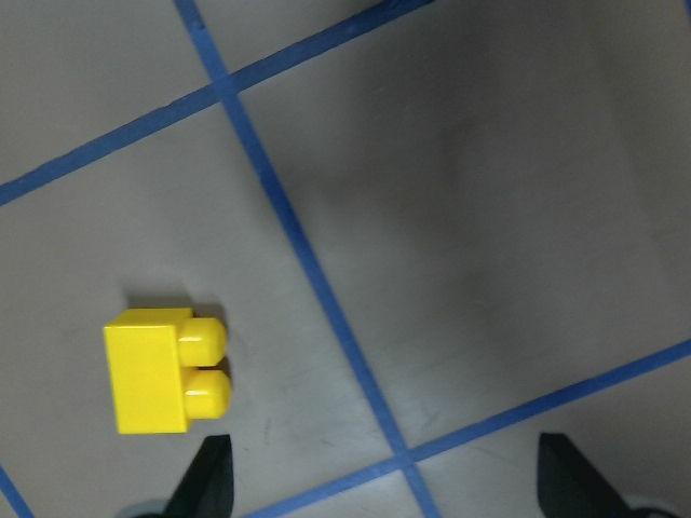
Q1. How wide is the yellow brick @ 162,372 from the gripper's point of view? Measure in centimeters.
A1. Roughly 6.0 cm.

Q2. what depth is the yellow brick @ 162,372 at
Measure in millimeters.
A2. Roughly 261 mm.

